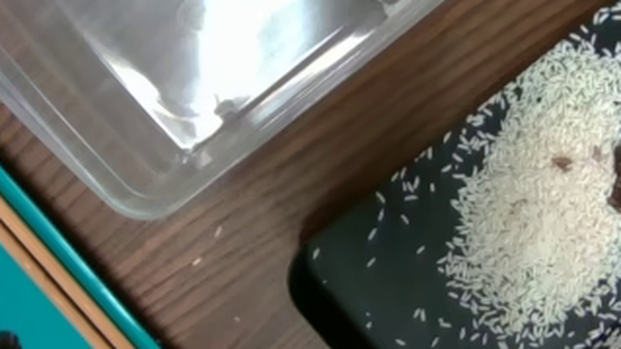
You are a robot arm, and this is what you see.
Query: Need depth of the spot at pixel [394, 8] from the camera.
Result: About 31.8 cm.
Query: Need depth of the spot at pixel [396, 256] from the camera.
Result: About 35.0 cm.
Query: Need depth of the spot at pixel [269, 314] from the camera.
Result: About 35.5 cm.
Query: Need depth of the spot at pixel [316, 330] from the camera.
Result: About 34.4 cm.
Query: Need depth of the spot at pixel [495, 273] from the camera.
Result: About 35.2 cm.
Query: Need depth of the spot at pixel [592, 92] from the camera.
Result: About 33.8 cm.
